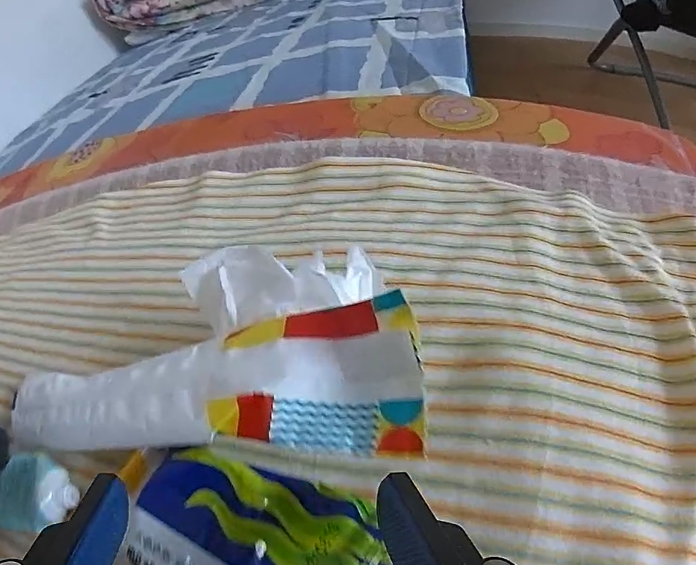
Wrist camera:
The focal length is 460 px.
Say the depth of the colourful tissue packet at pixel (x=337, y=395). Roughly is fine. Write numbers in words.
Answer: five inches
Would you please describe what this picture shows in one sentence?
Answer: A gripper's two fingers reach over a striped cloth holding a white wrapper with colourful edges, a crumpled white piece, a shiny blue and green package and a small teal item, with a blue patterned cloth behind.
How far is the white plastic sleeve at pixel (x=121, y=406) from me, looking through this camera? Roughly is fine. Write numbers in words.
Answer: six inches
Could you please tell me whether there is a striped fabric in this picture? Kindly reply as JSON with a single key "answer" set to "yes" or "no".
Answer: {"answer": "yes"}
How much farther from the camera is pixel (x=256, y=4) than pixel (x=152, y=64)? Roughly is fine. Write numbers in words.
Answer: nine inches
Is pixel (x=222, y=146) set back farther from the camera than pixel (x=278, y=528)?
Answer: yes
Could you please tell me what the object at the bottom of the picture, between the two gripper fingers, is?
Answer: A shiny blue and green package
